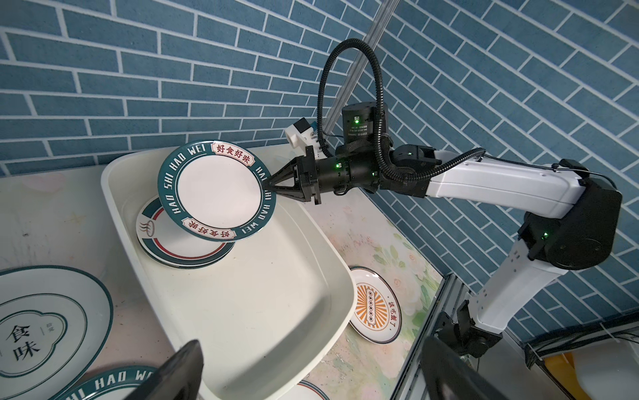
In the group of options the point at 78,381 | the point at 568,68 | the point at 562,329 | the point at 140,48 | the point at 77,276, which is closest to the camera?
the point at 78,381

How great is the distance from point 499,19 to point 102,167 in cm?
100.5

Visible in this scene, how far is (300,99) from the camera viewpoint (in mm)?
767

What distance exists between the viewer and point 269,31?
0.534 meters

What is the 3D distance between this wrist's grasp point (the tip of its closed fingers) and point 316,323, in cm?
39.9

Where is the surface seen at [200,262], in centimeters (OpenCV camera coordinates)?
(-20.4, 7.7, 41.4)

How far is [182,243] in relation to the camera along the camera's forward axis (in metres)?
0.429

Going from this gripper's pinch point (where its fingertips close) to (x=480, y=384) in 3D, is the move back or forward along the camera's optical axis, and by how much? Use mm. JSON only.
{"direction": "back", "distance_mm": 28}

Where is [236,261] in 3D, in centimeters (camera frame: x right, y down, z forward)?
(-15.4, 8.3, 46.1)

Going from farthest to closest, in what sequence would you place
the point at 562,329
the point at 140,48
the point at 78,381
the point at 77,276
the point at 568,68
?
the point at 562,329 > the point at 568,68 > the point at 140,48 > the point at 77,276 > the point at 78,381

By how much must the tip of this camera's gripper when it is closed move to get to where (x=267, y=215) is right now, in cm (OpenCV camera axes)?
(-7.7, -5.4, 29.9)

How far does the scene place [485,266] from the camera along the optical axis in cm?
75.0

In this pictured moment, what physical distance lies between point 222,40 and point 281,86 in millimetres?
211

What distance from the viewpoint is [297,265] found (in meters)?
0.521

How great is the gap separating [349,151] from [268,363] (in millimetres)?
354

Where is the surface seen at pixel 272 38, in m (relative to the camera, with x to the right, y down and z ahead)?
(-0.095, -0.411, 0.551)

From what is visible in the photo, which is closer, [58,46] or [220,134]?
[58,46]

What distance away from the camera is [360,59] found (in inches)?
31.83

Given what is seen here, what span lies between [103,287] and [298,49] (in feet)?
2.176

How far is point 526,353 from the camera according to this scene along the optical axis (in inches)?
27.82

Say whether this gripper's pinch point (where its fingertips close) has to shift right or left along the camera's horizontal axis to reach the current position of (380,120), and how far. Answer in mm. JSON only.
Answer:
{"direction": "right", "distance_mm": 101}

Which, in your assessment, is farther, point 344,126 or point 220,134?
point 220,134

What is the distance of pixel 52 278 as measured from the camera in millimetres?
325

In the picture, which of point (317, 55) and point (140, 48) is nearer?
point (140, 48)

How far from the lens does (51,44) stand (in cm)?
33.4

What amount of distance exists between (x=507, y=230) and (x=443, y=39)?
0.569 metres

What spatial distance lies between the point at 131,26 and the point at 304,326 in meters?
0.586
